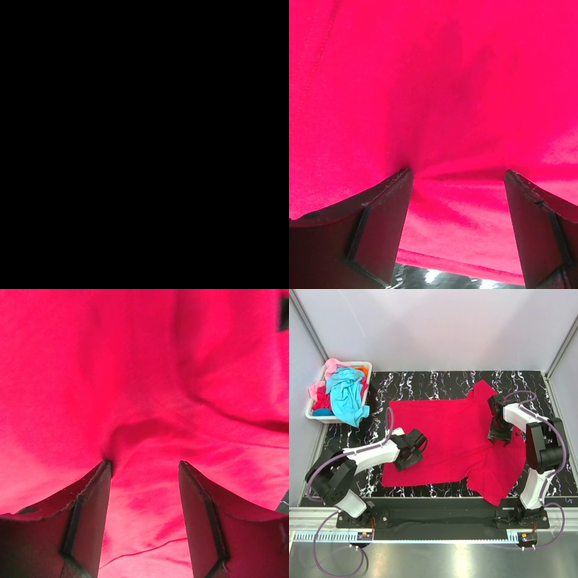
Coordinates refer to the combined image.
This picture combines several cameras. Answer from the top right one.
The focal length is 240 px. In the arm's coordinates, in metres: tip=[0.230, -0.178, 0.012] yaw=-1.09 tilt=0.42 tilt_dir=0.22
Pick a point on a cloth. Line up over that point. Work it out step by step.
Cloth: at (464, 78)
Where the gripper would land: (456, 177)
Gap right in the image ≈ 0.003 m
Gap up in the image ≈ 0.060 m
Image right, in the arm's axes = (cos(yaw), sin(yaw)) = (cos(-1.09), sin(-1.09)) = (0.462, -0.887)
Image up, in the arm's axes = (-sin(yaw), cos(yaw)) = (0.887, 0.462)
Move = gap right · image right + gap up · image up = 0.003 · (0.462, -0.887) + 0.060 · (0.887, 0.462) = (0.055, 0.025) m
Goal = tip + move = (0.230, -0.178) + (0.055, 0.025) = (0.285, -0.153) m
Length of the move = √(0.055² + 0.025²) = 0.060 m
Lined up before moving (within 0.02 m)? 0.060 ≥ 0.02, so no
